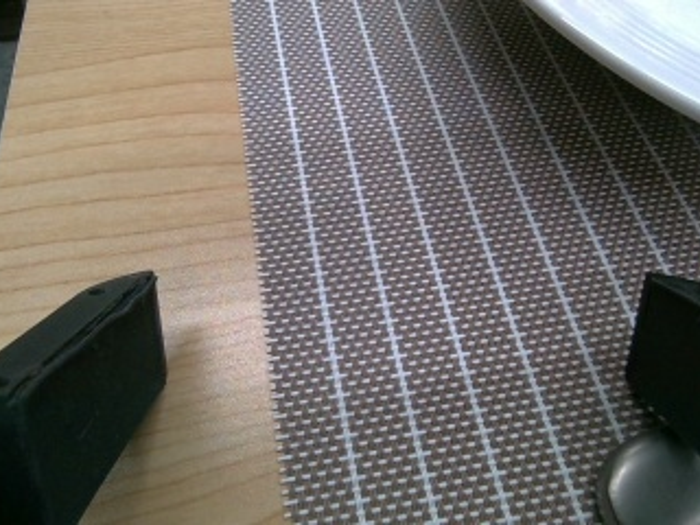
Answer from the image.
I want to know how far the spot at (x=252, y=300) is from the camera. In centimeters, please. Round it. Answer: I'd say 11 cm.
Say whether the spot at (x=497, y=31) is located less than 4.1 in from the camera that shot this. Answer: no
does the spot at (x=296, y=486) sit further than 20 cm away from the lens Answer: no
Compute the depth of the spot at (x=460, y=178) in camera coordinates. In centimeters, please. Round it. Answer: 12 cm from the camera.
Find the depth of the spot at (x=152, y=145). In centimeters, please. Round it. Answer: 13 cm from the camera.
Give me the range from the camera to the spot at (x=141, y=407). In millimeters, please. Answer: 79 mm, roughly.
